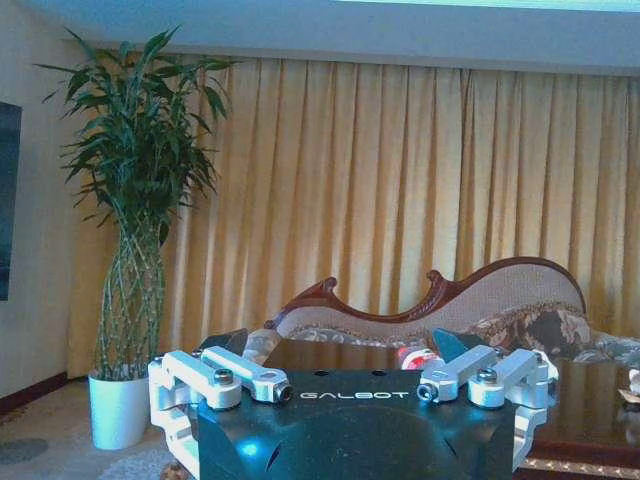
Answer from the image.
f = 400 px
Q: What's the z-distance of the spot at pixel (396, 202) from the camera? [feet] Roughly is fine.
A: 9 feet
Q: is the spot at pixel (294, 132) behind the potted plant at (131, 251) depth-wise
(Y/N)
A: Y
Q: From the sofa at (470, 301), how far is the potted plant at (131, 251)? [feet] Roughly is fine.
A: 6 feet
Q: Could you estimate how far the sofa at (470, 301) is from the camera? [feet] Roughly is fine.
A: 7 feet
Q: What depth would a depth sensor at the camera report for the spot at pixel (245, 239)? [feet] Roughly is fine.
A: 9 feet
Q: How far does the spot at pixel (401, 212) lie from the point of view of this shot? [feet] Roughly is fine.
A: 9 feet
